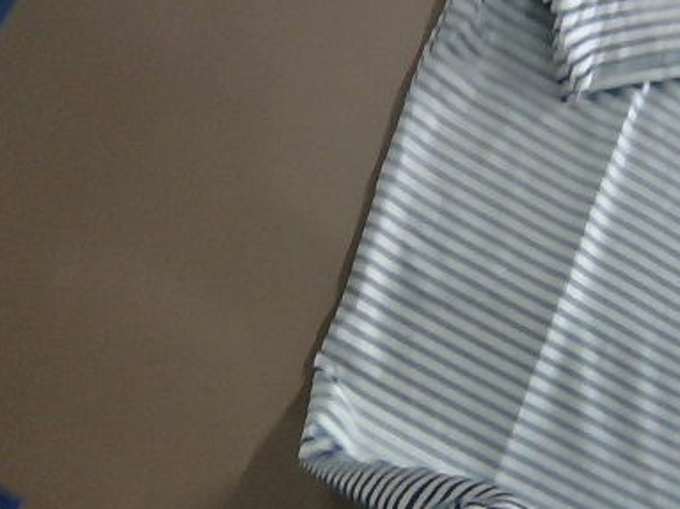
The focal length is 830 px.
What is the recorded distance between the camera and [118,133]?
1.015ft

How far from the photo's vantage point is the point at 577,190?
31.9 cm

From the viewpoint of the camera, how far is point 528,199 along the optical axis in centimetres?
31.8

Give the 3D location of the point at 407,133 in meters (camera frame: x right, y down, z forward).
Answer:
(0.026, -0.047, 0.316)

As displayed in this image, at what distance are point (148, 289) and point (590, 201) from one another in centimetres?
17.2

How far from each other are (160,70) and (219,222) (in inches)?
2.37

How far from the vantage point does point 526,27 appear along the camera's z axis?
31.9cm

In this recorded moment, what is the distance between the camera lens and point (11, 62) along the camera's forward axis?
0.307m

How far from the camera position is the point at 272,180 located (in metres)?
0.314

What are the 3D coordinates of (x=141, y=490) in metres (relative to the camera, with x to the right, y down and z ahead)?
(-0.070, 0.084, 0.307)

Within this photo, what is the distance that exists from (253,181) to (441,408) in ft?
0.366

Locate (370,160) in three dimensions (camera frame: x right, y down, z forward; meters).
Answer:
(0.012, -0.036, 0.317)

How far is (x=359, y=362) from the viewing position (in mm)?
313

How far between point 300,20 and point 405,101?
1.98 inches

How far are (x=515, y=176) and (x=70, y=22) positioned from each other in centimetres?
17.5

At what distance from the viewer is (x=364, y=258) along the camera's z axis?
1.032ft

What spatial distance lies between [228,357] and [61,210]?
79mm

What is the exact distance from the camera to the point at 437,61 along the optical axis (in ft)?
1.041
